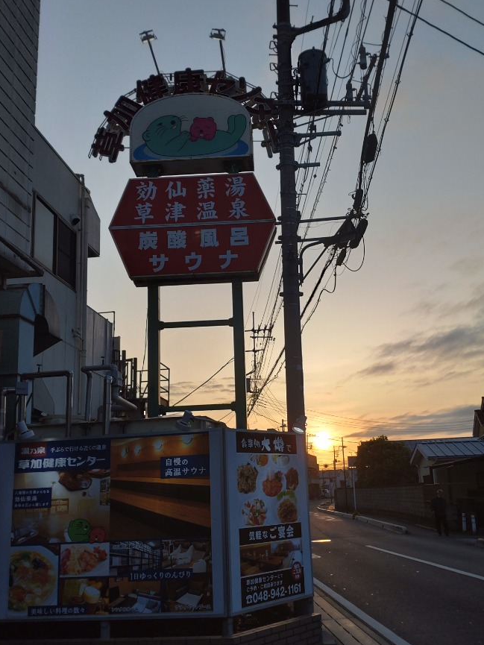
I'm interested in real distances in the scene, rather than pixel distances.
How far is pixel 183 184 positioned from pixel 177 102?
5.62 ft

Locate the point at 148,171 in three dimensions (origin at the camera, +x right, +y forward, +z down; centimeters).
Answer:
(-163, 1080, -264)

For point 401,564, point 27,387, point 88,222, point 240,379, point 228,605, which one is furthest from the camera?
point 88,222

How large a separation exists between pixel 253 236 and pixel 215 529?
498 centimetres

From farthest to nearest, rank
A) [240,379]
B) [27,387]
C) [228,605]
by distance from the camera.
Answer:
[240,379] > [27,387] > [228,605]

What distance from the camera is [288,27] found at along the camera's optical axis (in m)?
12.2

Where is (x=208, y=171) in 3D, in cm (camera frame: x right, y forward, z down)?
(-59, 1093, -268)

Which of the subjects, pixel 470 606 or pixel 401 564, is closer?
pixel 470 606

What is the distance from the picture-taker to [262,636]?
259 inches

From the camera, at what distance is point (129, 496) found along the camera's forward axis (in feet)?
22.7

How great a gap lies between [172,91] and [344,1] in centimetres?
652

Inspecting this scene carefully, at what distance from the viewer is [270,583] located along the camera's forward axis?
22.8 feet

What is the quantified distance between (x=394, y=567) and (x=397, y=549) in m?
4.54

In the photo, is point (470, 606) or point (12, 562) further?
point (470, 606)

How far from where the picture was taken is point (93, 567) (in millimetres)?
6783

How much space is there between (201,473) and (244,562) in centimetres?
111

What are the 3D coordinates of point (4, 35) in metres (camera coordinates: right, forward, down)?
(-3.59, 9.46, -4.34)

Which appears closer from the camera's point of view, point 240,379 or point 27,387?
point 27,387

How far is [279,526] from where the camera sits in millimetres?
7299

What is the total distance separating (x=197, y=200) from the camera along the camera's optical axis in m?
10.2

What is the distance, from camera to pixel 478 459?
22.6 meters

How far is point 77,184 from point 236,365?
1051cm

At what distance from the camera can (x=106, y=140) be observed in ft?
60.4
